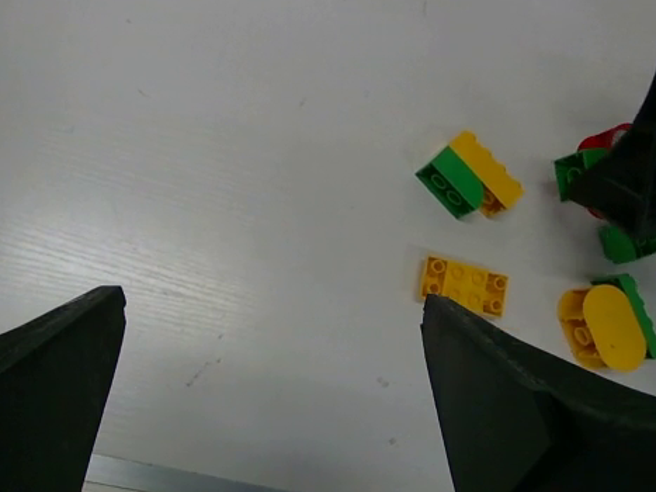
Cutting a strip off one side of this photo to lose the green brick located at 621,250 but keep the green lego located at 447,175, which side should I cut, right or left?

right

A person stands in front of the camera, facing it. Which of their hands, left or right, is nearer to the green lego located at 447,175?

left

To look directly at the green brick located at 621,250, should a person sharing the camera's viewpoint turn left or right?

right

